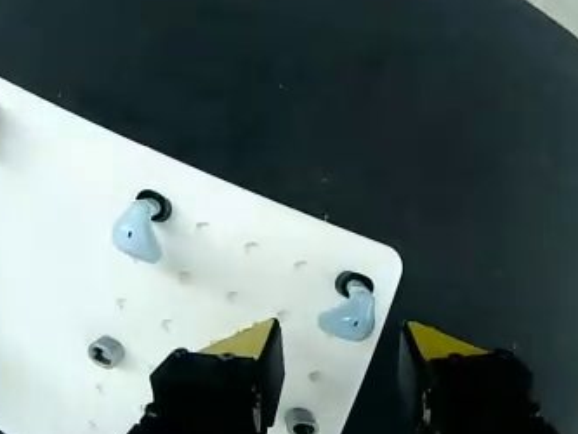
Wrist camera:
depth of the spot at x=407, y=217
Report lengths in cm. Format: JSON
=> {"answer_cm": 15.4}
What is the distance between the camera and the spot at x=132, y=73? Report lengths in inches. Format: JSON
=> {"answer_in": 5.7}
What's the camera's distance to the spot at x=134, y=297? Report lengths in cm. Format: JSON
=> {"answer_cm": 13.1}
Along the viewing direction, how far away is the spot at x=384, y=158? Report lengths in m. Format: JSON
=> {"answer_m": 0.155}
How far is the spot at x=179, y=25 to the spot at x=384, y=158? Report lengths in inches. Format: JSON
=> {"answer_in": 4.5}
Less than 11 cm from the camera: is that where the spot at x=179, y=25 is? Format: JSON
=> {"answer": false}
